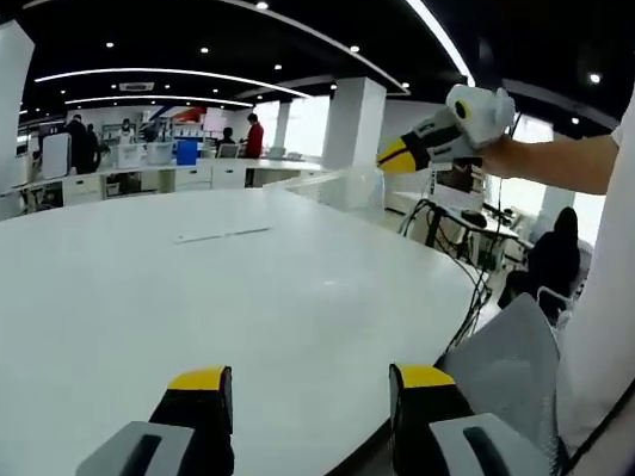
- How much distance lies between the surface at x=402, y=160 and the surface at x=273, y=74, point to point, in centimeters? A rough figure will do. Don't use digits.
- five hundred eighty-three centimetres
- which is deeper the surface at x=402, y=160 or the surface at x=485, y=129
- the surface at x=402, y=160
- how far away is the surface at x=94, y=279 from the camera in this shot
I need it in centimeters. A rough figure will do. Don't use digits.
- thirty-four centimetres
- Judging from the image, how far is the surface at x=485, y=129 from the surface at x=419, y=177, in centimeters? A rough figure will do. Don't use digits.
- four hundred seventy-five centimetres
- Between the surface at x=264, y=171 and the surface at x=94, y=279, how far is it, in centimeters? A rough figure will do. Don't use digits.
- three hundred forty-seven centimetres
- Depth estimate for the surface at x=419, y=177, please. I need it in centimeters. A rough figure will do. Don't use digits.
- four hundred fifty centimetres
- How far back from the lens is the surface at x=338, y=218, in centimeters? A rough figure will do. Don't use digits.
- one hundred centimetres
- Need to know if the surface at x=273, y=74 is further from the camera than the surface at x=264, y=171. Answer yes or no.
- yes
